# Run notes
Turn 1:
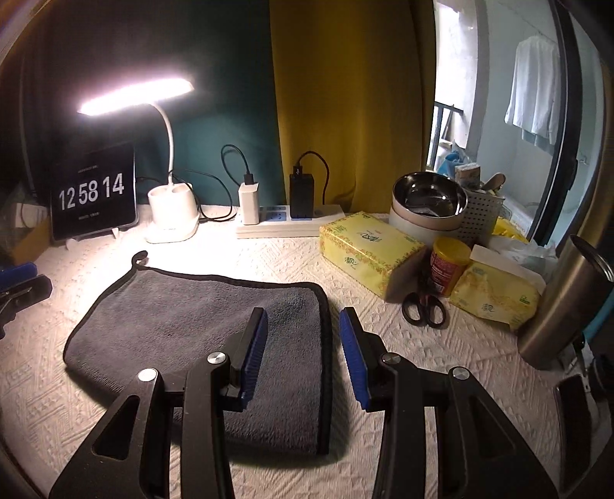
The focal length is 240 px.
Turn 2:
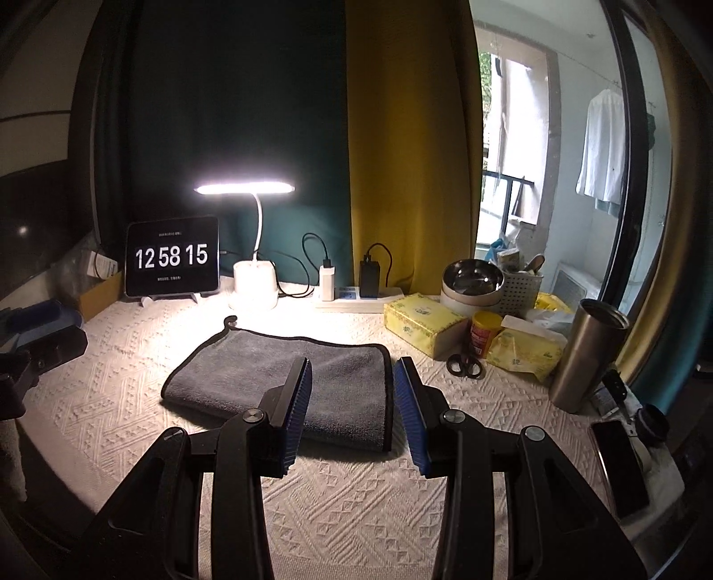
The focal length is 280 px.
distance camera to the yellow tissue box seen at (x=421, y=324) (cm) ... 42
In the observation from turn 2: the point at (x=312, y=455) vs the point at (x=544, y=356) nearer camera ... point at (x=312, y=455)
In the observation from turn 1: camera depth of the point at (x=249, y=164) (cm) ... 39
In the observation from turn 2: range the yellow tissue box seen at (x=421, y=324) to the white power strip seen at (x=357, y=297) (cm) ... 17
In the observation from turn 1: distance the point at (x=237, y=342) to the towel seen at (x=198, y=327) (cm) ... 16
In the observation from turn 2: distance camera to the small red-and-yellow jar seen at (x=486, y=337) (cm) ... 40
